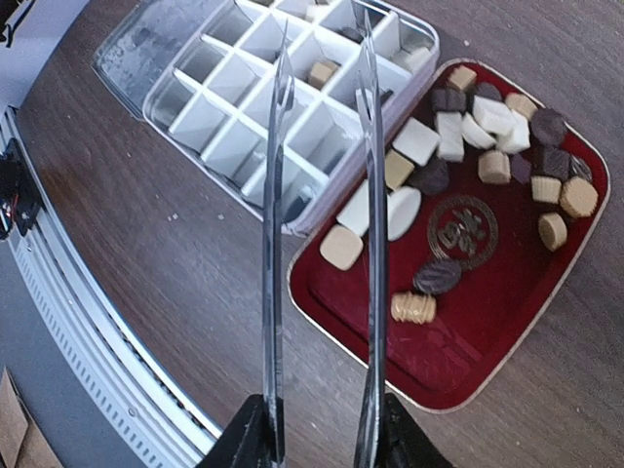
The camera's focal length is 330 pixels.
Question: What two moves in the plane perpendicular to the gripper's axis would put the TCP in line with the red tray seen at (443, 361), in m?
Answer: 0.093 m right, then 0.092 m down.

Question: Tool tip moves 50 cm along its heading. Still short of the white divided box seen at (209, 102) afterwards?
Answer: No.

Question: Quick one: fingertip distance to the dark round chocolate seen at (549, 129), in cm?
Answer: ~23.6 cm.

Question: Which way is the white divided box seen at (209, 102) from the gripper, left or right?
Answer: Left.

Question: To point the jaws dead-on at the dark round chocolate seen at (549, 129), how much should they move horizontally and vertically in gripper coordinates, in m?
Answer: 0.169 m right, then 0.078 m up.

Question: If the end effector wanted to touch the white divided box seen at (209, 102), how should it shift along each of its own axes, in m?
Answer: 0.090 m left, then 0.084 m up, then 0.206 m forward.

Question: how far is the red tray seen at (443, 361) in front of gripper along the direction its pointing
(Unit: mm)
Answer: ~104 mm.

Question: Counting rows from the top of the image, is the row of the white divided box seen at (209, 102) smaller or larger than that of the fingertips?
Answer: Smaller.

